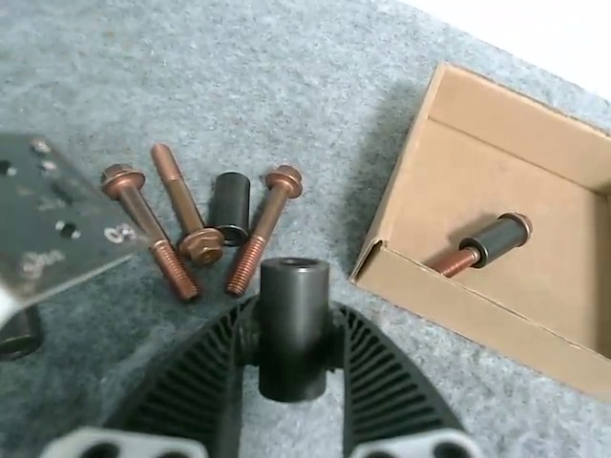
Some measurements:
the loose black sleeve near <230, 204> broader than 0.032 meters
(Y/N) N.
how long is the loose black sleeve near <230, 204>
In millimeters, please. 37 millimeters.
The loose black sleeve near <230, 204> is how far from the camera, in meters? 0.202 meters.
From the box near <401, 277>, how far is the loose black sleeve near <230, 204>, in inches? 3.4 inches.
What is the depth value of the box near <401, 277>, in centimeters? 18.8 centimeters.
